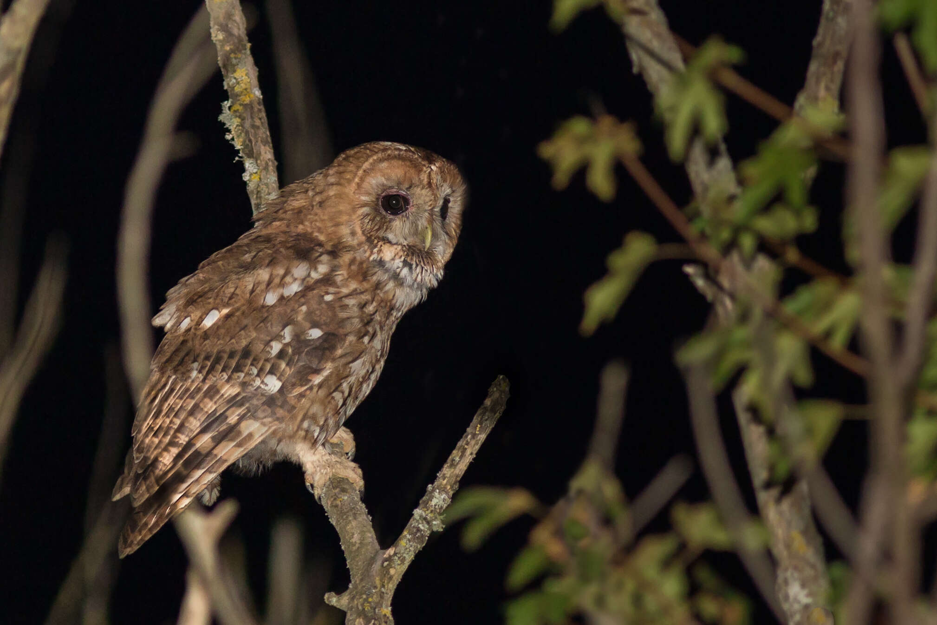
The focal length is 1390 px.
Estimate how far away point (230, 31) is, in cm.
104.9
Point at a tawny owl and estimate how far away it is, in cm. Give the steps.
Position in the image: (288, 328)
Edges: (119, 547), (434, 154)
Apparent size = sqrt((434 - 119)^2 + (547 - 154)^2) = 504 px
Physical size ≈ 36.0 cm
Depth = focal length * physical size / apparent size = 1390 * 36.0 / 504 = 99.3 cm
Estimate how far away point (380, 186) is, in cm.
100.9
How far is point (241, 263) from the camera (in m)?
0.997
